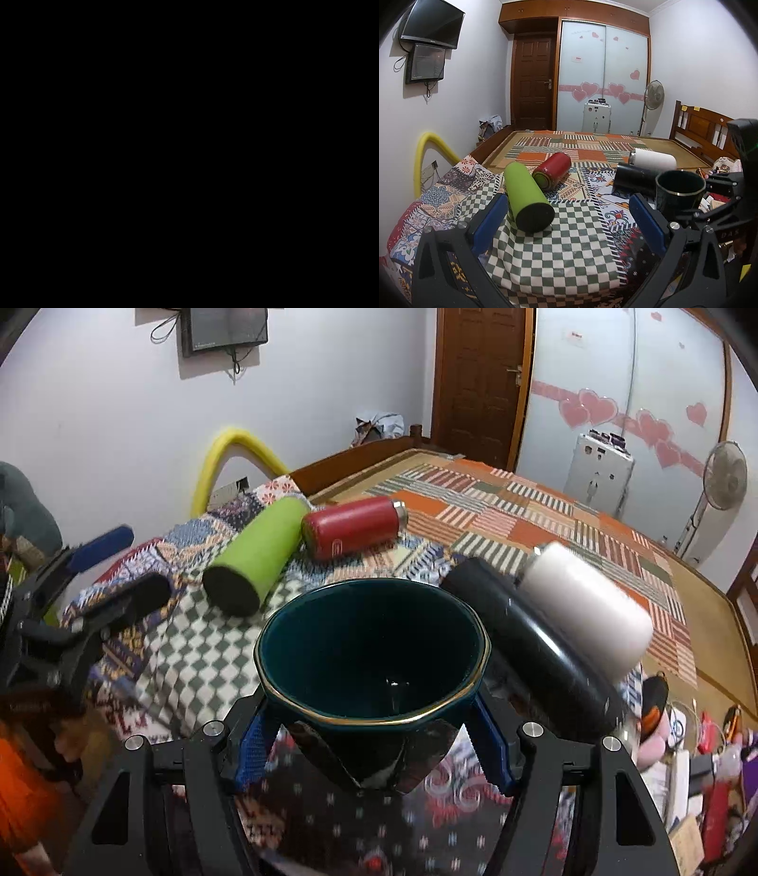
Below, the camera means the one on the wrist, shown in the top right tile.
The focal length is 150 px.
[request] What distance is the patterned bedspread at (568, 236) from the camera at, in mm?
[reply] 210 mm
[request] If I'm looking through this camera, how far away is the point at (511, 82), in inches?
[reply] 97.4 in
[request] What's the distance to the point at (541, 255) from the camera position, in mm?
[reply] 173 mm
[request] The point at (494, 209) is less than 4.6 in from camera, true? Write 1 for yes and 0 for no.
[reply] 1
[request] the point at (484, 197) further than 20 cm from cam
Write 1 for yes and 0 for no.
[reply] 1
